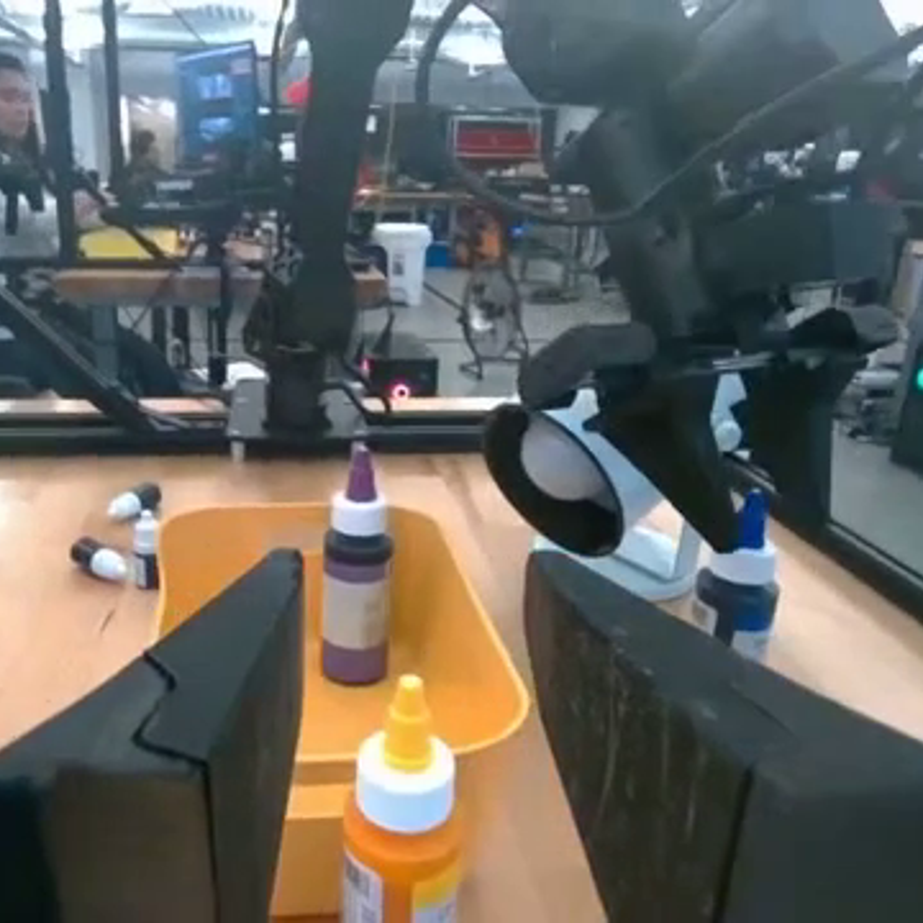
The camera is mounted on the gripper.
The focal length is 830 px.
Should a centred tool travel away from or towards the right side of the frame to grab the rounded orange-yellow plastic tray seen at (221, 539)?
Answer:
Away from.
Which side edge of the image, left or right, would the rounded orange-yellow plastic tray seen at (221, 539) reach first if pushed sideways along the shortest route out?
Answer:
Left.
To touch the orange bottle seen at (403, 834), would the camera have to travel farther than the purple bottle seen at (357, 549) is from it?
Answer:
No.
